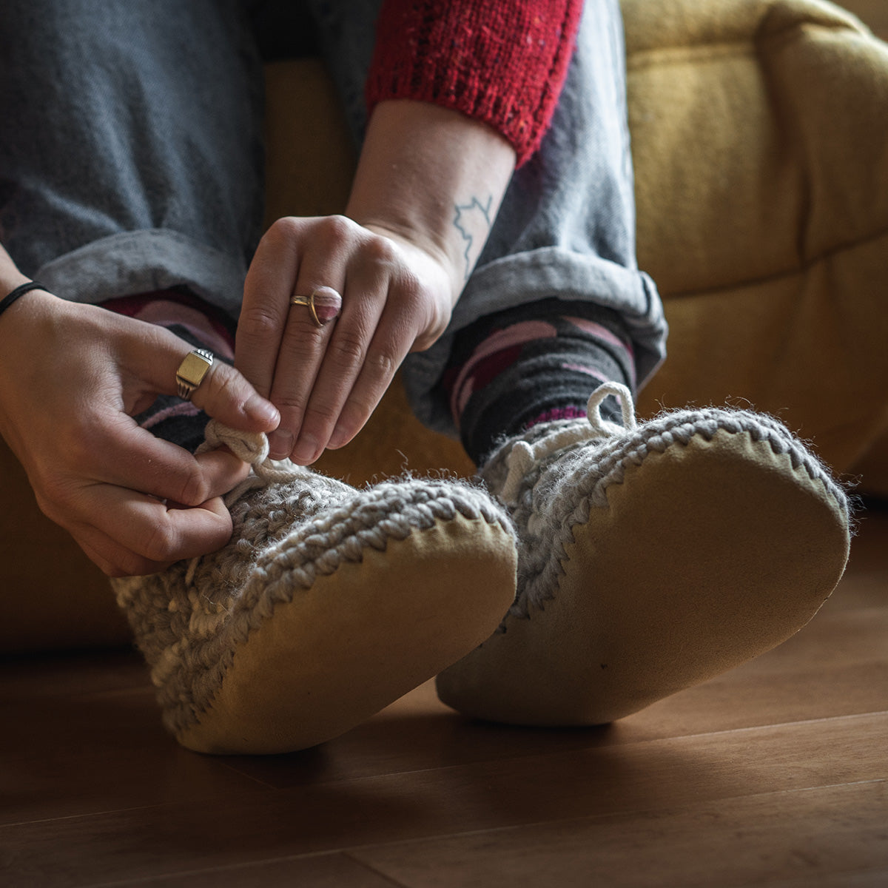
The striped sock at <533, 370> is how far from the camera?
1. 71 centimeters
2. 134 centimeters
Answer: 1.
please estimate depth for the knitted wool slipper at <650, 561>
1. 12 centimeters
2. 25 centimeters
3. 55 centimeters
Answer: 3.
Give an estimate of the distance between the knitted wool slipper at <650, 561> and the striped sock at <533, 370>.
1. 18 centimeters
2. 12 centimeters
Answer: 1.
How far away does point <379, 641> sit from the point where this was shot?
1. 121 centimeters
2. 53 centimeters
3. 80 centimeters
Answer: 2.
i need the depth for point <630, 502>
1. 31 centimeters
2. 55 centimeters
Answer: 2.
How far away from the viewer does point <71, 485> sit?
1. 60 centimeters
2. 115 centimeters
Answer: 1.
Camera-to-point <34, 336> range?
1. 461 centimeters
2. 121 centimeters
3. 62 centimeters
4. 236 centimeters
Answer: 3.
